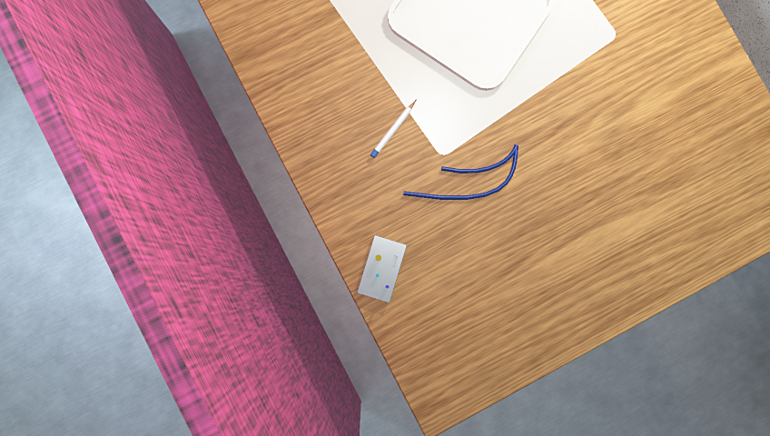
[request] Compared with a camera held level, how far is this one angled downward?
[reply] 85 deg
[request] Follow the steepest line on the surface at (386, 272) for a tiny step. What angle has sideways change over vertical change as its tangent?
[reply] 90 deg
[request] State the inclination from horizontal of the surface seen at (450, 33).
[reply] 0 deg
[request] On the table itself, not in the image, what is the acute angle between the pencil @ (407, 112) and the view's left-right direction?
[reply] 53 deg
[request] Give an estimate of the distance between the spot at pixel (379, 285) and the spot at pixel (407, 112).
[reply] 11 in
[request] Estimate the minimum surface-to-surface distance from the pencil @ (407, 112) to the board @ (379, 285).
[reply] 5 in
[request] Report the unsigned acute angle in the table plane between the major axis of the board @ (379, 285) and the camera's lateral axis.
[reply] 73 deg
